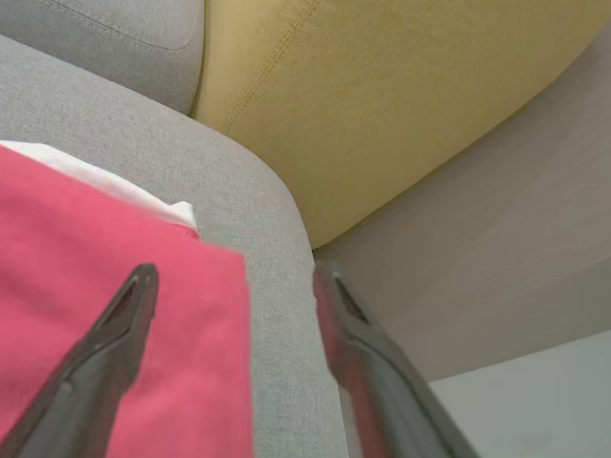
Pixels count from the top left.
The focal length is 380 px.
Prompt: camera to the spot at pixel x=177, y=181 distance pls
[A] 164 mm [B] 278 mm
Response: [B] 278 mm

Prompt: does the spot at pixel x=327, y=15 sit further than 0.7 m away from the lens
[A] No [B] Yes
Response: [A] No

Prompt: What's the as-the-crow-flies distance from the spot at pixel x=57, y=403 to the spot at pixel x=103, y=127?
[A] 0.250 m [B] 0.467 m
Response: [A] 0.250 m

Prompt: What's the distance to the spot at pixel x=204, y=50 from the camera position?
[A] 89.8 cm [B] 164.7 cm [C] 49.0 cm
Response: [C] 49.0 cm

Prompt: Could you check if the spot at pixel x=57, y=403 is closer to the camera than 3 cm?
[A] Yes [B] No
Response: [B] No

